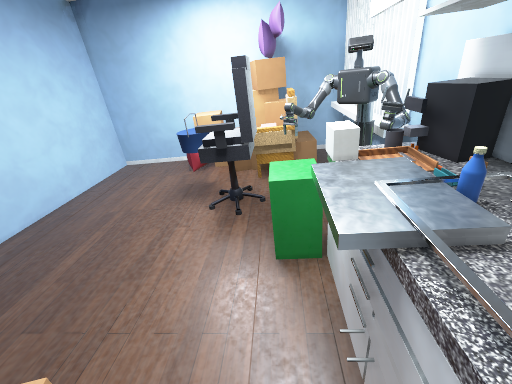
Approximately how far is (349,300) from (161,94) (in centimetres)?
452.9

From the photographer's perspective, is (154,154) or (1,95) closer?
(1,95)

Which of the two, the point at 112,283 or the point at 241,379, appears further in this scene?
the point at 112,283

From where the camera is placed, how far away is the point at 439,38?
1.700 meters

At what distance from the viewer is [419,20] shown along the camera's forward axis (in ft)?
6.149

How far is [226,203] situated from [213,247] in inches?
33.82

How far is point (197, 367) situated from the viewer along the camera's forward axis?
133.0cm

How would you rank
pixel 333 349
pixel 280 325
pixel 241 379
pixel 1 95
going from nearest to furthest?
pixel 241 379 < pixel 333 349 < pixel 280 325 < pixel 1 95

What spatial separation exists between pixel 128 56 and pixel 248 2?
7.305 ft

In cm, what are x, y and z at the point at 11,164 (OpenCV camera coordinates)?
(-295.8, -33.3, 292.3)

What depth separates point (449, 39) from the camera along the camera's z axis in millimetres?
1604

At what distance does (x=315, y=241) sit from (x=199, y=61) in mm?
3747

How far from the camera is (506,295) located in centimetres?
53.3

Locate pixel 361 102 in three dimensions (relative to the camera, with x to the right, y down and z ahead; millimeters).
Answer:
(854, -725, 1956)

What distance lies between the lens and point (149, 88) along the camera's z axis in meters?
4.409

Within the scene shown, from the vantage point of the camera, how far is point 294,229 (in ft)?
6.174

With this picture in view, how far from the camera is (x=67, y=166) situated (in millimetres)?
3685

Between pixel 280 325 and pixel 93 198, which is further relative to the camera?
pixel 93 198

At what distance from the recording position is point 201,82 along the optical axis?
4.300 metres

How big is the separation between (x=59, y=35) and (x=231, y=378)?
16.588ft

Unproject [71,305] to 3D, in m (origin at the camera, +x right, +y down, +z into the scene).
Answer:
(-1.393, 0.857, 1.824)

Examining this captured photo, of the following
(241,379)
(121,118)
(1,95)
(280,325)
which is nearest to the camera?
(241,379)

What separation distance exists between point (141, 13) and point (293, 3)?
2.436 m
